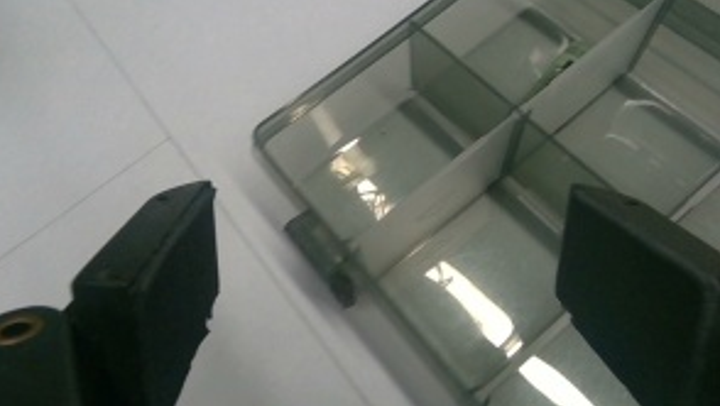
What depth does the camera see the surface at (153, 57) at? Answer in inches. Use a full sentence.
The distance between the lens and the surface at (153, 57) is 9.0 in.

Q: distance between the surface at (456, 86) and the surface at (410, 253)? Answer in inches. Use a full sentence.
A straight line from the surface at (456, 86) to the surface at (410, 253) would be 2.3 in long.

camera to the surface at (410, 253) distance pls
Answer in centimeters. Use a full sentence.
The camera sees the surface at (410, 253) at a depth of 18.0 cm.

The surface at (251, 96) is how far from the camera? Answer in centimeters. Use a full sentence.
From the lens, the surface at (251, 96) is about 21.6 cm away.

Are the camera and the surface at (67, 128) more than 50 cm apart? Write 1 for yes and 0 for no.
0

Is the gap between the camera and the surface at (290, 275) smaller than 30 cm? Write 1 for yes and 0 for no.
1

